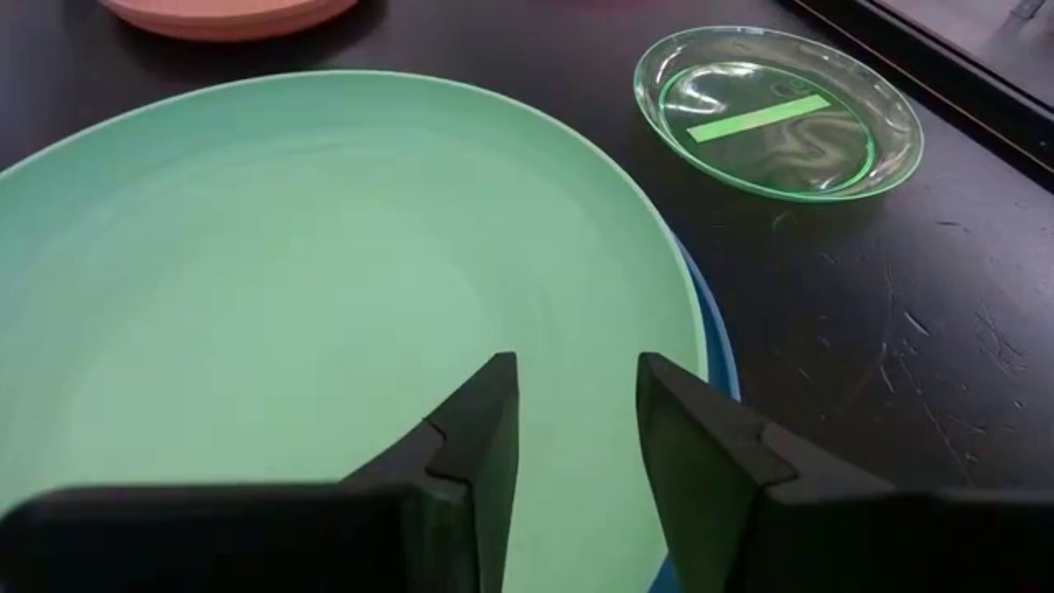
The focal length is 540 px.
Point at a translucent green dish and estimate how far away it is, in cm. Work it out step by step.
Pixel: (778, 114)
Edge pixels: (636, 68), (917, 161)
Apparent size = √((917 - 636)² + (161 - 68)²) = 296 px
Real size ≈ 15.8 cm
Depth = focal length · real size / apparent size = 540 · 15.8 / 296 = 28.8 cm
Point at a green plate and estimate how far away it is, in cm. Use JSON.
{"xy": [305, 236], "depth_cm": 22.1}
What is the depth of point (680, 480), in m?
0.083
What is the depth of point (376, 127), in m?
0.243
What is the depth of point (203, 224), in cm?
21.5
